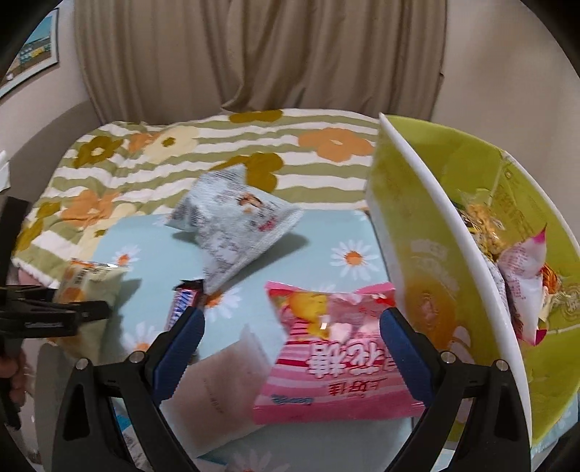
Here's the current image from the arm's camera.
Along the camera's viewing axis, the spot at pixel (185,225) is 8.9in out.
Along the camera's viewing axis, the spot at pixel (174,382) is 2.7in out.
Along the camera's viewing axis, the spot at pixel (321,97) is 43.6in out.
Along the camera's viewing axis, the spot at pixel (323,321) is 5.5in out.
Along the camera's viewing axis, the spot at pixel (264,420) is 4.6in out.
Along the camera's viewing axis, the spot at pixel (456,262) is 4.1in out.
